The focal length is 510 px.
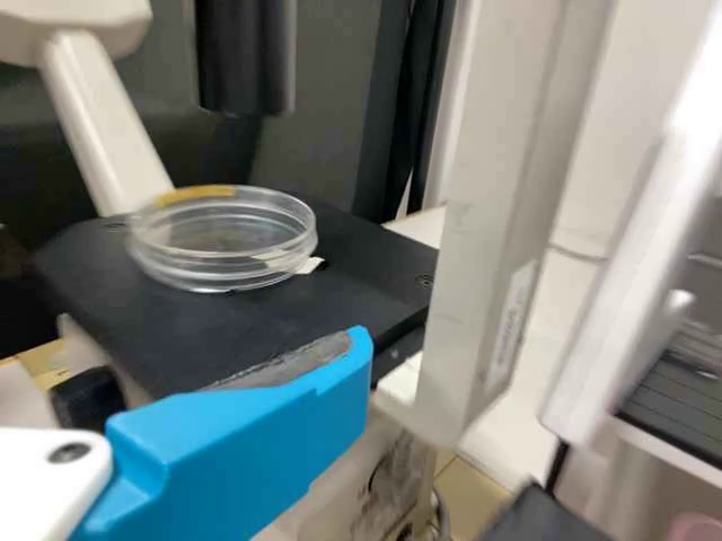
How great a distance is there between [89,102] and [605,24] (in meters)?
0.31

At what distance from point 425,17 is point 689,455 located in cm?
82.8

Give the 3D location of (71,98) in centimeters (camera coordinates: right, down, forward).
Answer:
(-18.8, -11.1, 33.2)

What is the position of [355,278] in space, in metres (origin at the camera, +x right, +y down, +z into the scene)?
(-0.002, 0.005, 0.249)

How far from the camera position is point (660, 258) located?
0.18 m

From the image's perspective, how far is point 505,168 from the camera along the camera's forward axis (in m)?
0.14

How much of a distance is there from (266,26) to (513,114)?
12.0cm

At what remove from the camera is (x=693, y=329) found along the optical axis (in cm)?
28.5

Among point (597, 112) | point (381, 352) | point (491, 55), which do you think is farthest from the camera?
point (597, 112)

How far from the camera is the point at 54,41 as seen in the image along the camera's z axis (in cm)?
33.5

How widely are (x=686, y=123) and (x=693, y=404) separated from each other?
0.13 m

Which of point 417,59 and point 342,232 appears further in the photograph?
point 417,59

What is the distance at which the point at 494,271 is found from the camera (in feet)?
0.51

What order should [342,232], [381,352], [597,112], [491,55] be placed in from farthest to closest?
[597,112] > [342,232] > [381,352] > [491,55]

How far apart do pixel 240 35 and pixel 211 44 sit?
1.3 centimetres

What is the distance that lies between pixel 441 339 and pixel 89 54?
320 millimetres

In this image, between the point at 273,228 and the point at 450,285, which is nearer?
the point at 450,285

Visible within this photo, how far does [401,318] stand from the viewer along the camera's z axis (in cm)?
22.2

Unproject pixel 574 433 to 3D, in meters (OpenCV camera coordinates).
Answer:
(0.082, 0.063, 0.197)

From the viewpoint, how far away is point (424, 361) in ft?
0.59

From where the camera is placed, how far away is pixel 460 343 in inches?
6.67

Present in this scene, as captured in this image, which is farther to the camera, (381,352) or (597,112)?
(597,112)

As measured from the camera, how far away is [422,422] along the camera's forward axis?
0.19 metres
